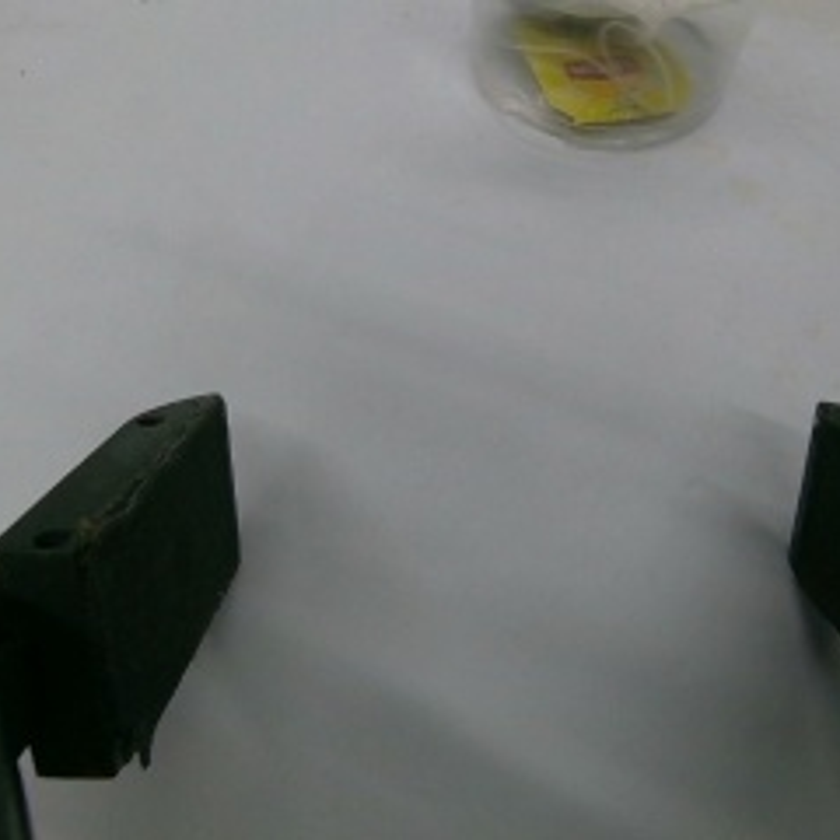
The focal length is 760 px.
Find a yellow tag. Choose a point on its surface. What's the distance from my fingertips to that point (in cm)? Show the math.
Where the fingertips would meet: at (510, 464), depth ≈ 11.2 cm
Yellow tag: at (607, 75), depth ≈ 14.6 cm
Ahead = object depth - fingertip depth = 14.6 - 11.2 = 3.4 cm
Right of the fingertips ≈ 2.1 cm
Down from the fingertips ≈ -7.3 cm
Straight-line distance = √(ahead² + right² + down²) = √(3.4² + 2.1² + (-7.3)²) = 8.3 cm
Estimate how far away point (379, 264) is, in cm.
12.6
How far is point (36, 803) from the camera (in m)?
0.078
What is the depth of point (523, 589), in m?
0.101
